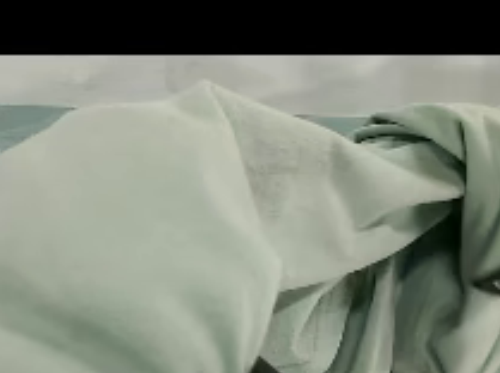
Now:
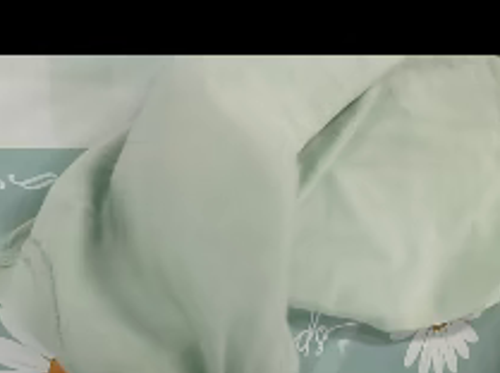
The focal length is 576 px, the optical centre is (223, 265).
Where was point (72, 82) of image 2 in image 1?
out of view
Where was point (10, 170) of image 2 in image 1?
out of view
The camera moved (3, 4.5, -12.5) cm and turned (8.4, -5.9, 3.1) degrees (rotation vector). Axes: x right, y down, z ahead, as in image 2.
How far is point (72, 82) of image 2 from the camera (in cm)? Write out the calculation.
Same point in image 1: out of view, so can't triangulate
Depth by eye ≈ 33.5 cm
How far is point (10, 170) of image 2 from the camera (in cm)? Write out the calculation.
Same point in image 1: out of view, so can't triangulate
Depth by eye ≈ 31.6 cm
